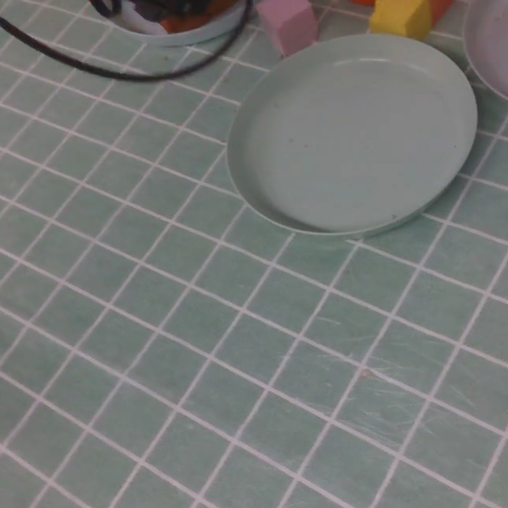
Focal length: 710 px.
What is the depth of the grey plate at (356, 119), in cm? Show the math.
Real size ~ 18.5 cm
Opposite edges: (229, 136), (474, 136)
Size in pixels = 474 - 229 = 245 px
Depth = focal length * real size / size in pixels = 710 * 18.5 / 245 = 53.6 cm
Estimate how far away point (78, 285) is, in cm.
54.3
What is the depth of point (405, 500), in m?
0.408
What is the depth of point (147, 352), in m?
0.498
